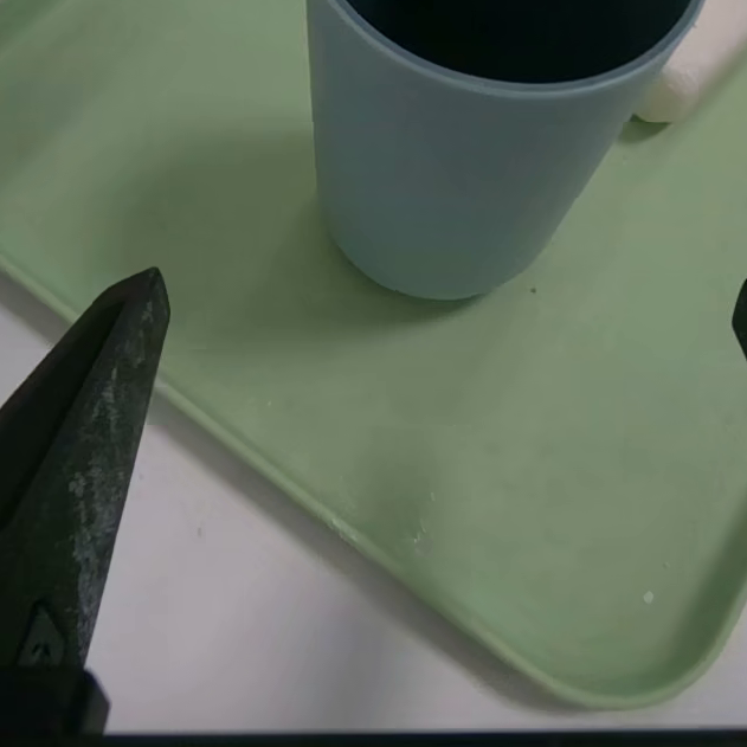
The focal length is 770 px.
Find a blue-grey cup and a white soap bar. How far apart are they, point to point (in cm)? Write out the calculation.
Blue-grey cup: pixel (503, 5), depth ≈ 18.5 cm
White soap bar: pixel (740, 5), depth ≈ 23.1 cm
Difference in the image plane ≈ 8.2 cm
Depth difference = 23.1 - 18.5 = 4.6 cm
Straight-line distance = √(difference in the image plane² + depth difference²) = √(8.2² + 4.6²) = 9.4 cm
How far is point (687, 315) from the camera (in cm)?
22.4
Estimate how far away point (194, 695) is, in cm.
18.2
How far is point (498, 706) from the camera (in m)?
0.186
